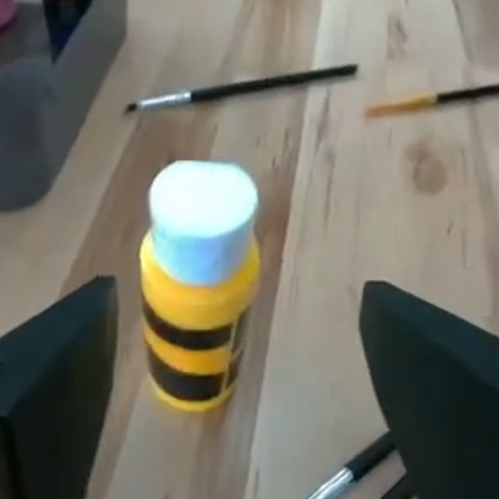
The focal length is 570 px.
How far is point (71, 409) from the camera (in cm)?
7.9
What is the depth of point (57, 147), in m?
0.271
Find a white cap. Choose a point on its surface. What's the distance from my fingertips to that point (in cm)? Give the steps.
Where the fingertips would meet: at (239, 314), depth ≈ 11.0 cm
White cap: at (205, 191), depth ≈ 14.4 cm
Ahead = object depth - fingertip depth = 14.4 - 11.0 = 3.4 cm
Right of the fingertips ≈ -0.5 cm
Down from the fingertips ≈ -2.5 cm
Straight-line distance = √(ahead² + right² + down²) = √(3.4² + (-0.5)² + (-2.5)²) = 4.2 cm
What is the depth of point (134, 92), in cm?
33.0
